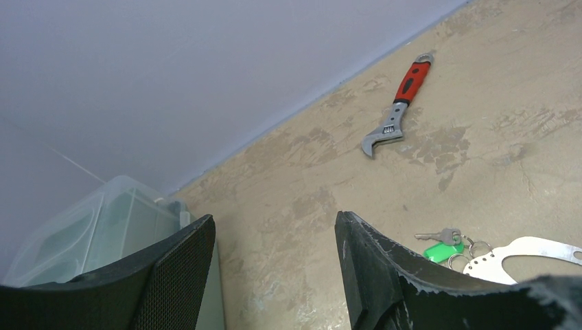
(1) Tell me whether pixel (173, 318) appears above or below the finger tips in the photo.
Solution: Below
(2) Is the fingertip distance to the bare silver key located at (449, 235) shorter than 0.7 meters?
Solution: Yes
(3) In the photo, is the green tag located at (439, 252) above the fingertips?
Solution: No
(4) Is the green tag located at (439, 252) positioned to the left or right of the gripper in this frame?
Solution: Right
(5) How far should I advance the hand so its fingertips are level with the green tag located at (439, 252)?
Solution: 0.079 meters
